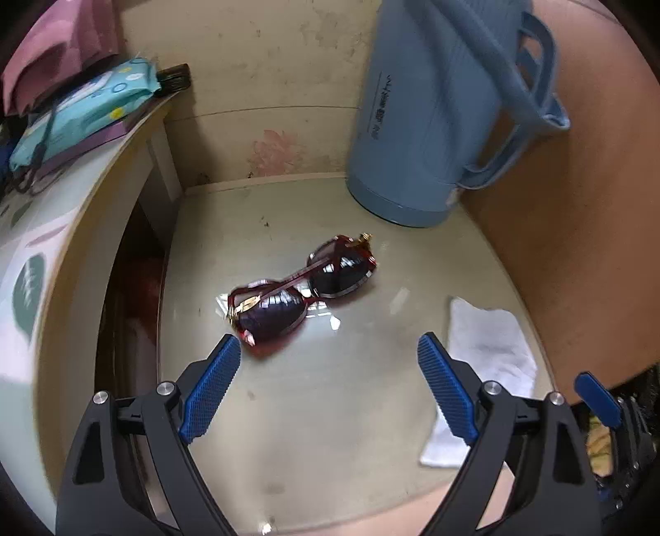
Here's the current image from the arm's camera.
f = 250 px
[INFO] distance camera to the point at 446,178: 0.231 m.
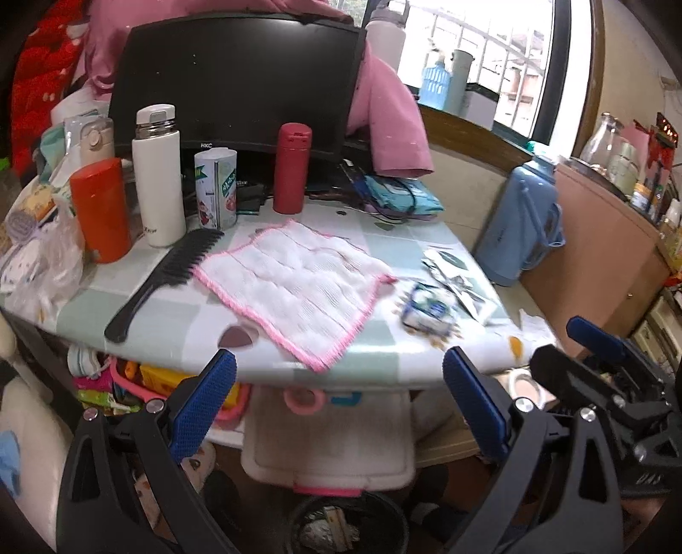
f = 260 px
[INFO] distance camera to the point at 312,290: 0.287 m.
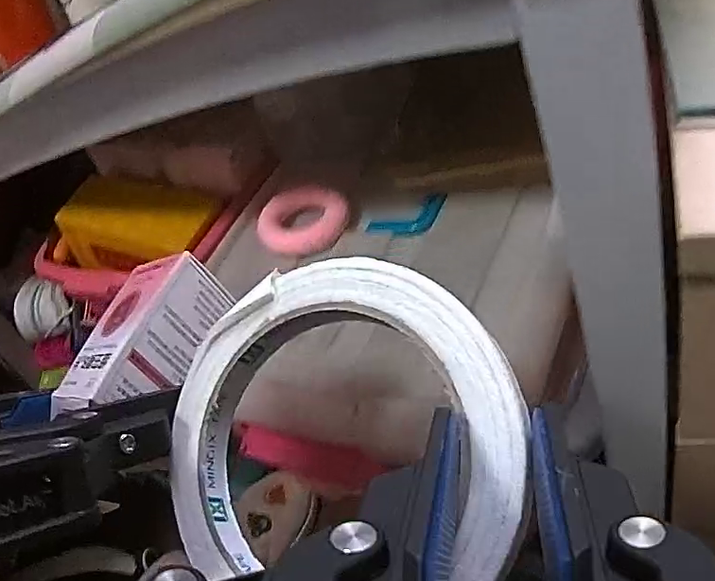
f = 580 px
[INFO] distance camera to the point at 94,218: 0.499 m.
